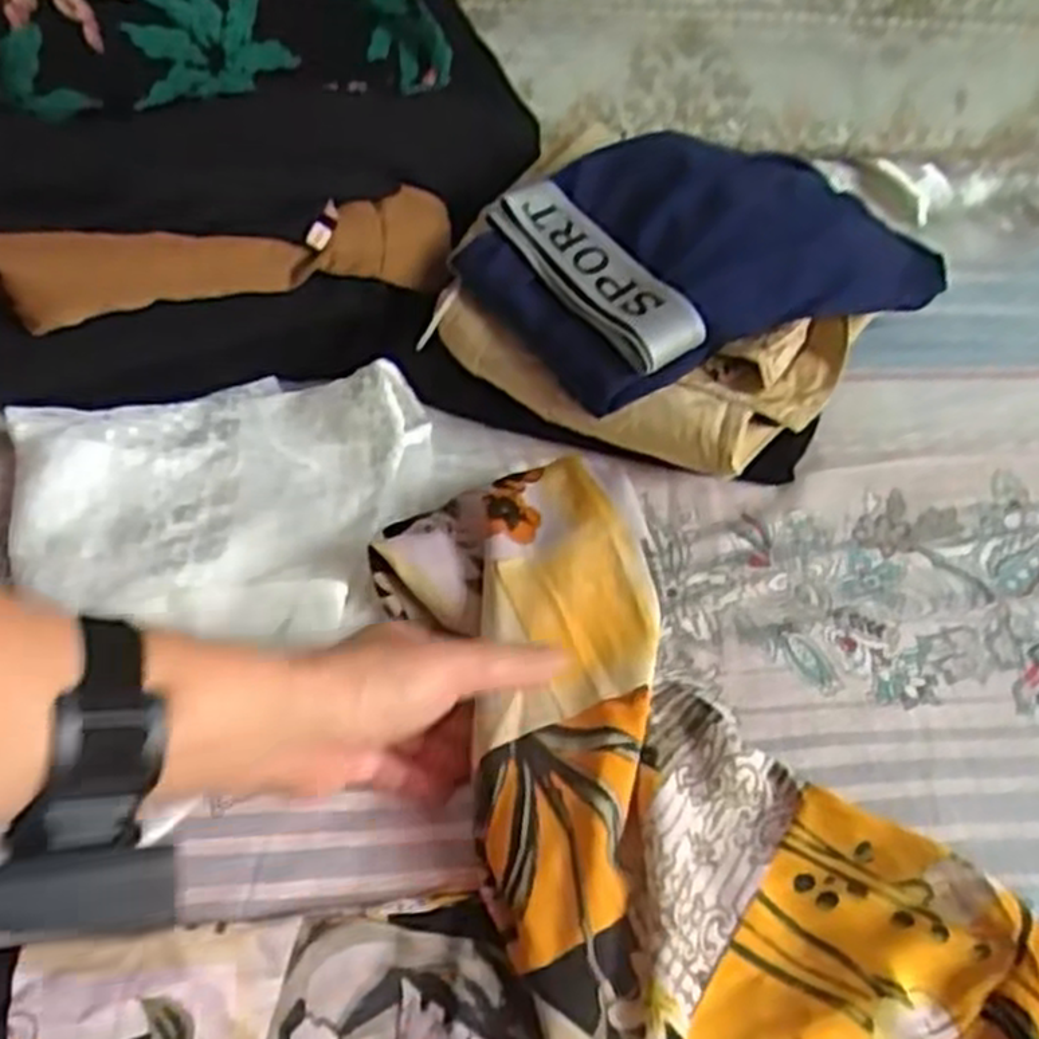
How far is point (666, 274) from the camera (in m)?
0.58
